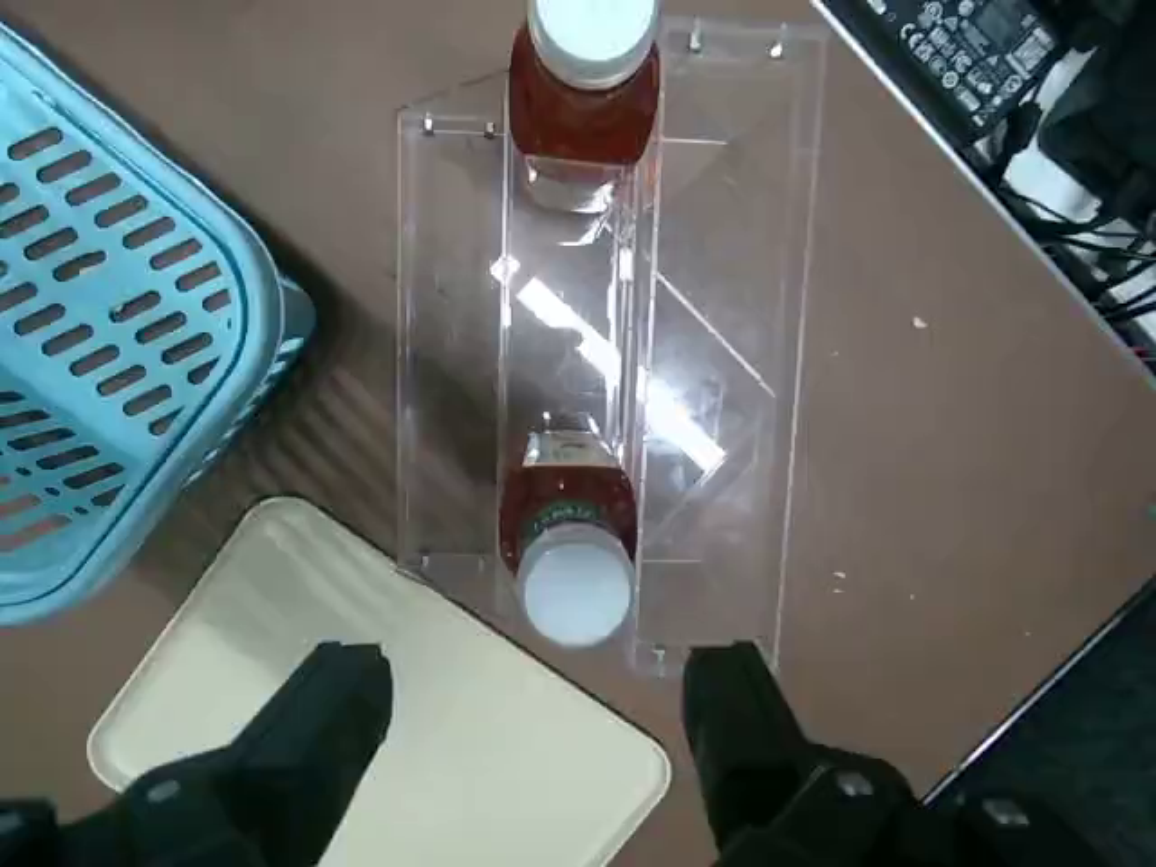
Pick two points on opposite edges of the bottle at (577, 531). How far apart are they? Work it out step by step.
Physical span ≈ 6.0 cm
Opposite edges: (499, 531), (636, 531)
Span in pixels = 636 - 499 = 137 px
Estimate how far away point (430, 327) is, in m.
0.49
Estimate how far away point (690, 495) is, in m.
0.52
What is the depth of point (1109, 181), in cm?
50.7
